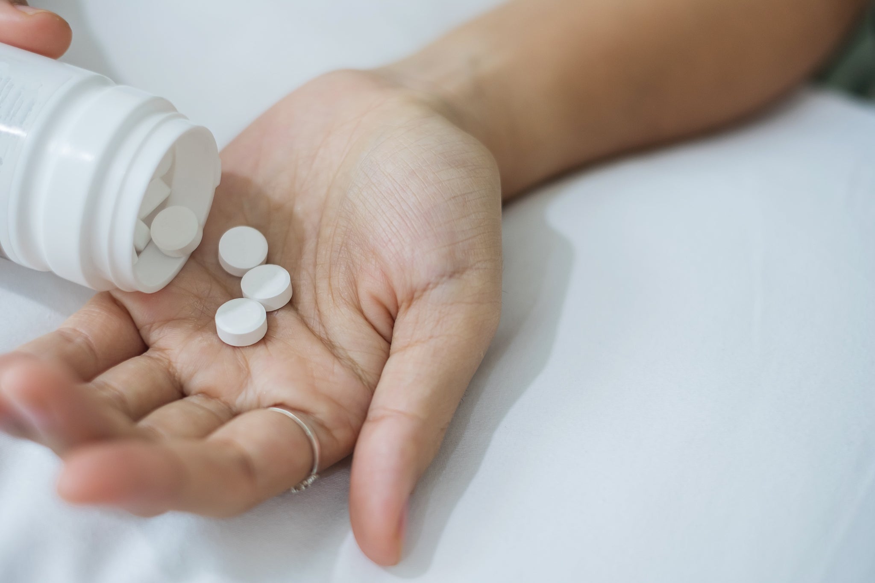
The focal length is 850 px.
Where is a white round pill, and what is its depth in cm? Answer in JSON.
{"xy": [177, 231], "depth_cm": 19.6}
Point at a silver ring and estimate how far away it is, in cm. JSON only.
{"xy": [312, 445], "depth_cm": 17.1}
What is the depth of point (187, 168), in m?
0.207
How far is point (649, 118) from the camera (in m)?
0.279
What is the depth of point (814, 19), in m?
0.287
